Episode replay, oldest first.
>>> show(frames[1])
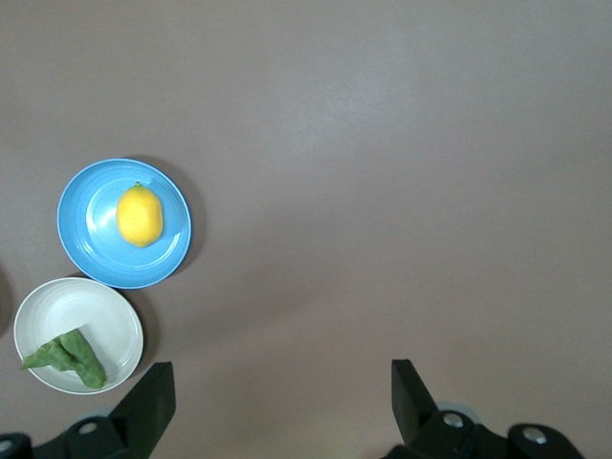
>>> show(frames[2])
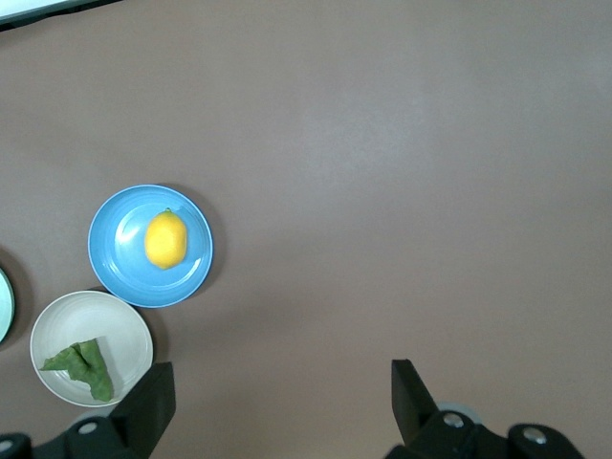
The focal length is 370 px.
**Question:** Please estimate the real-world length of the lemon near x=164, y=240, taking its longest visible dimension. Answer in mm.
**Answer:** Approximately 89 mm

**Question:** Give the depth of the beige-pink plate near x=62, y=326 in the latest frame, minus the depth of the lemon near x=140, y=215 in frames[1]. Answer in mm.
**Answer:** 102 mm

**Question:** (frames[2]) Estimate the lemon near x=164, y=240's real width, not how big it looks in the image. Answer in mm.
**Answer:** Approximately 60 mm

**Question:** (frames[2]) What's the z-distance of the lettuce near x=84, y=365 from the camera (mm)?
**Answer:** Approximately 596 mm

